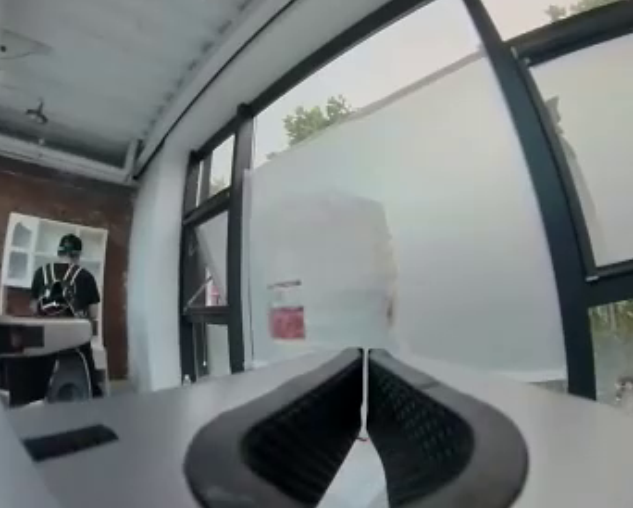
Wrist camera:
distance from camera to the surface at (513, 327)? 725 mm.
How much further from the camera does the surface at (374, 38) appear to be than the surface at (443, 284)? 307 mm.
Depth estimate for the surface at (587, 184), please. 552 mm.
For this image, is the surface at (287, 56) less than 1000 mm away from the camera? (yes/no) No.
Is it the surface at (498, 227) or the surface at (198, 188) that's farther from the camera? The surface at (198, 188).
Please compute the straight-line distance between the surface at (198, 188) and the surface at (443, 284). 2357 mm.
